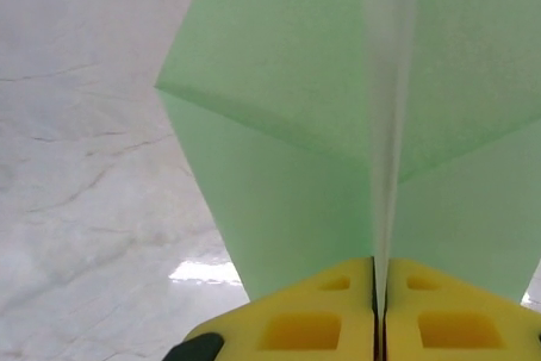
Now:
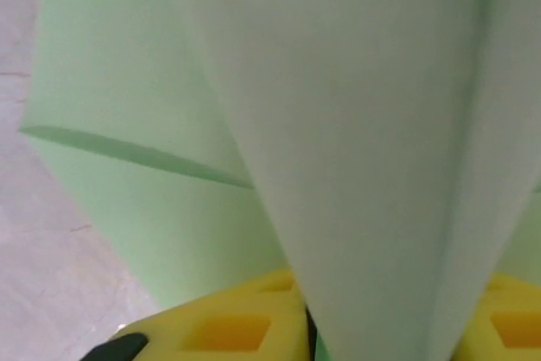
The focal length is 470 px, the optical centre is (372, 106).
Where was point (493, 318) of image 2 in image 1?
on the gripper
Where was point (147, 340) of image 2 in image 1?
on the gripper
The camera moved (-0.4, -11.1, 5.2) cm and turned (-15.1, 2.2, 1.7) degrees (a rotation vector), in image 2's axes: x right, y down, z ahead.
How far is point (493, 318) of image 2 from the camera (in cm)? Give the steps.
Match in image 1: it moves with the camera, so can't triangulate
Depth by eye ≈ 6.7 cm
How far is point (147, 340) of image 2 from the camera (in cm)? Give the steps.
Match in image 1: it moves with the camera, so can't triangulate
Depth by eye ≈ 6.1 cm
